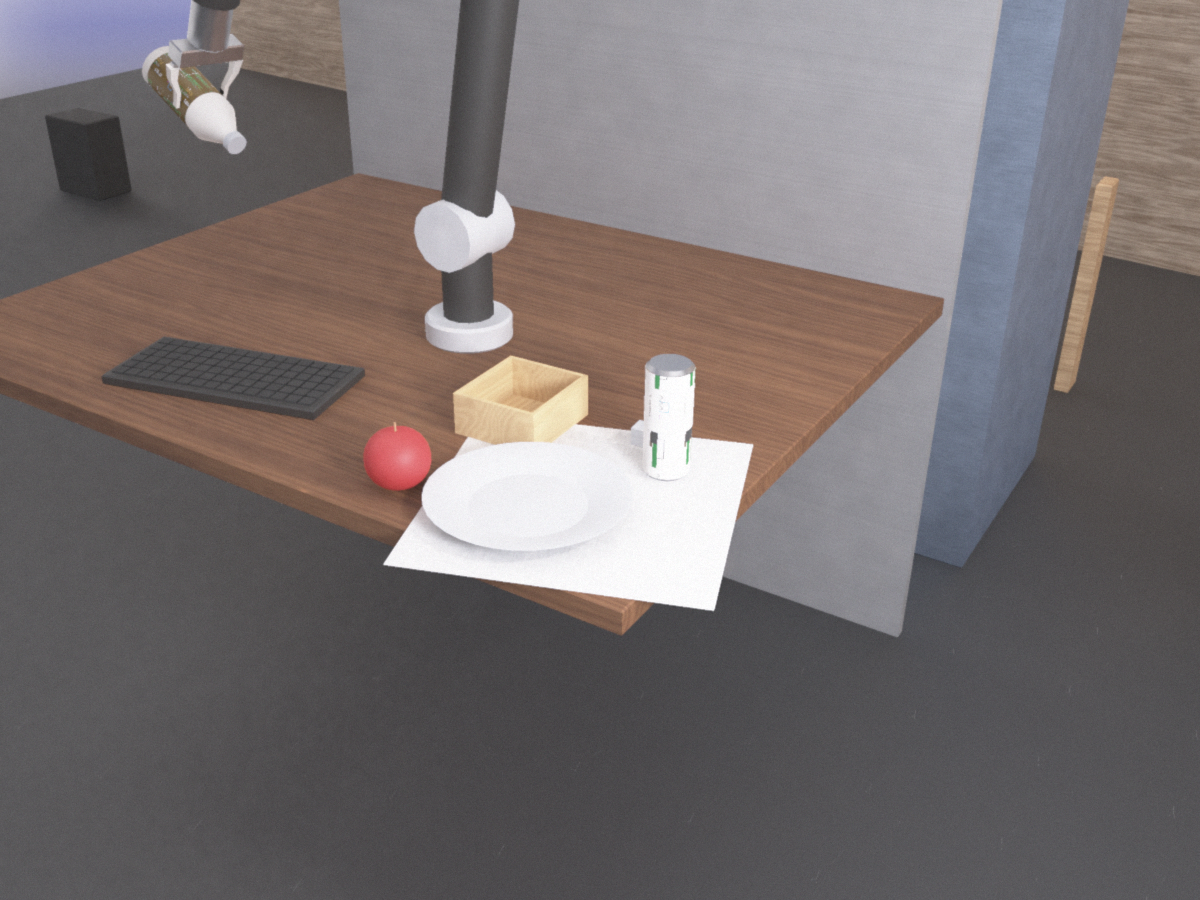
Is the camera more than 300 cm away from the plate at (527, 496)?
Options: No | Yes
No

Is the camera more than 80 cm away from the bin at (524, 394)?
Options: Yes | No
Yes

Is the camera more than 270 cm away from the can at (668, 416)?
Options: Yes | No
No

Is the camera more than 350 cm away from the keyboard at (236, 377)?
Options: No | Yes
No

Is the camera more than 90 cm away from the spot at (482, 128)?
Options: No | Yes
Yes

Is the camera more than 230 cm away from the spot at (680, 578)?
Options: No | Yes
No

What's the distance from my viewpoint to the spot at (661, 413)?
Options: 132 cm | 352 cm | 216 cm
132 cm

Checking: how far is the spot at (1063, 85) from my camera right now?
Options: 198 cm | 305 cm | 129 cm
198 cm

